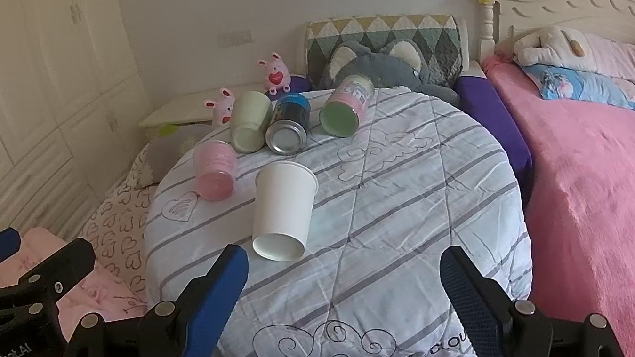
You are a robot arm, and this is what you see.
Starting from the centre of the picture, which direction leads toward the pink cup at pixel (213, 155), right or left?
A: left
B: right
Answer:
A
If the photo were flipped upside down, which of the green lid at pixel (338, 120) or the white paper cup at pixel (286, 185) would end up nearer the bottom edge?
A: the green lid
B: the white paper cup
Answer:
A
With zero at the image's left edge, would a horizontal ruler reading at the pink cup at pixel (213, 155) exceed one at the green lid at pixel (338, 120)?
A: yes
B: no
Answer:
B
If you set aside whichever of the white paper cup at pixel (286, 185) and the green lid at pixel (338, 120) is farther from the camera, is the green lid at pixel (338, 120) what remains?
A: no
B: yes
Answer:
A
